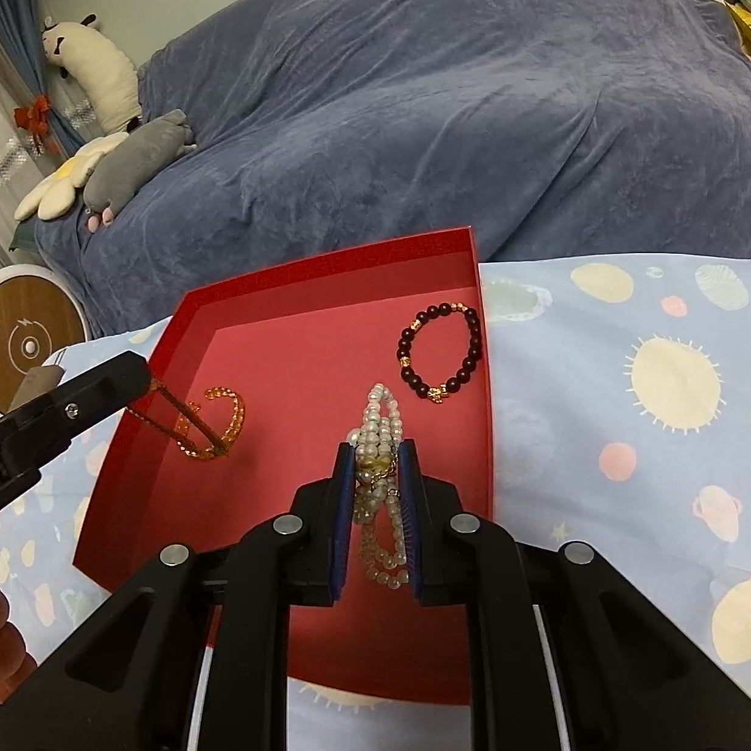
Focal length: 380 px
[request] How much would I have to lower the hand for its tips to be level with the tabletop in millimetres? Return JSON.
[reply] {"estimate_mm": 61}
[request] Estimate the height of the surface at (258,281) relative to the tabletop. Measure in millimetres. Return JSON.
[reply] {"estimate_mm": 38}
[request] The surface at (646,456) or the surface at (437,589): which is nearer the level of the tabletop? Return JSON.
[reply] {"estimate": "surface at (646,456)"}
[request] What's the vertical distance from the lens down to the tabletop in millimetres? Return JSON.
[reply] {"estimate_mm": 179}
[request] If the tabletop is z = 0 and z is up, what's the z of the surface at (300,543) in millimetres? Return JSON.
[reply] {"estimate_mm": 105}
